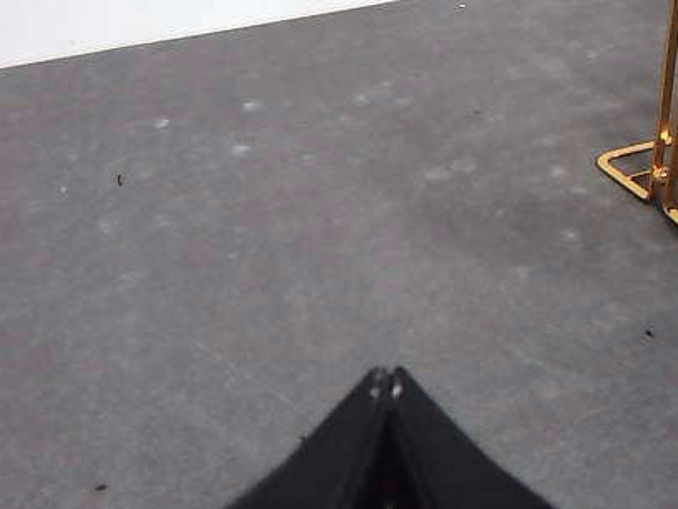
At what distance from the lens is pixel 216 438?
0.286 metres

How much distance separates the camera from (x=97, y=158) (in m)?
0.498

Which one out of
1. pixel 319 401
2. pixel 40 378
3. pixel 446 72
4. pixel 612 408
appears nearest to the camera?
pixel 612 408

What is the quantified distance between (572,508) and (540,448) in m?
0.026

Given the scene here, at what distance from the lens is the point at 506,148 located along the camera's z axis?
448 mm

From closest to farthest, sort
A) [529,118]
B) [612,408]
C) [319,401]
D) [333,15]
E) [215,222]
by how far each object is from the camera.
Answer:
[612,408] → [319,401] → [215,222] → [529,118] → [333,15]

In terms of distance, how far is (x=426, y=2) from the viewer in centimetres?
70.3

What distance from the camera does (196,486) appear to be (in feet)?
0.885

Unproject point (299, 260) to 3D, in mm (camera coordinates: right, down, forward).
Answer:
(-19, 3, 376)

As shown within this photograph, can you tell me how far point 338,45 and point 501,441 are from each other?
442 millimetres

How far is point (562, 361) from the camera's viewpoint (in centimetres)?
29.5

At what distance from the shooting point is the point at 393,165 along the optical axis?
0.446 meters

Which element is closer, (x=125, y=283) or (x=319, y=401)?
(x=319, y=401)

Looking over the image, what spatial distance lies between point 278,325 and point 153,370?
5.5 cm

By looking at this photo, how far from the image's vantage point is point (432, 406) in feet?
0.369

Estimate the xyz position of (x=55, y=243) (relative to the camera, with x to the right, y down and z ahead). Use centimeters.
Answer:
(-15.1, -0.6, 41.6)

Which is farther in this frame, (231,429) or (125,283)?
(125,283)

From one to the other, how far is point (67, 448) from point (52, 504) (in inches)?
1.00

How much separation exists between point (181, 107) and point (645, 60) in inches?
13.31

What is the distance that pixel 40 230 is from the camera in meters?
0.430

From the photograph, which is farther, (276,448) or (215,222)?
(215,222)

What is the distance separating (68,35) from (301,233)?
393 mm

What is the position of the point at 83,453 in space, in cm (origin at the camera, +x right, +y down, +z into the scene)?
(-9.4, 7.4, 28.9)
